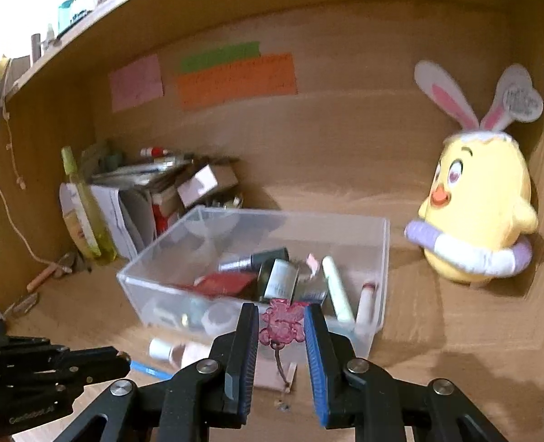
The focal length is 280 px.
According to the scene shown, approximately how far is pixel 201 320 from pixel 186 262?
131 millimetres

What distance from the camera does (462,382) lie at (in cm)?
17.2

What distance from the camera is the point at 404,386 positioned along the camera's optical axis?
66 mm

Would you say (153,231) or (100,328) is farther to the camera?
(153,231)

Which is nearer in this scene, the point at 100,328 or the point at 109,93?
the point at 100,328

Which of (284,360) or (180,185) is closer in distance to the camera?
(284,360)

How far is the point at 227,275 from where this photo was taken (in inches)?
11.67

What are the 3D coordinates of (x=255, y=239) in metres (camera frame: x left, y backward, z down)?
(0.023, -0.376, 0.024)

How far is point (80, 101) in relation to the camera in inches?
18.93

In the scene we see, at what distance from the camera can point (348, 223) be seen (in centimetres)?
31.5

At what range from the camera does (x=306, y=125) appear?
1.304 feet

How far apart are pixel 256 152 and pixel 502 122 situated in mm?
358

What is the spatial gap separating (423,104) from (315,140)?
0.169 m

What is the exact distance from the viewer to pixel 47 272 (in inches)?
16.49

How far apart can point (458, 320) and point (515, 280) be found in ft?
0.409

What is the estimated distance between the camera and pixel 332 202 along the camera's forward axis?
0.439 meters

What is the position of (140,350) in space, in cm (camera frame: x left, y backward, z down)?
(14.8, -26.2, 14.0)

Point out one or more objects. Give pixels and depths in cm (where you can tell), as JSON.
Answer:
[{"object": "pink flower charm", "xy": [280, 328], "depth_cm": 11.7}, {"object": "thin cord", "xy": [280, 367]}]
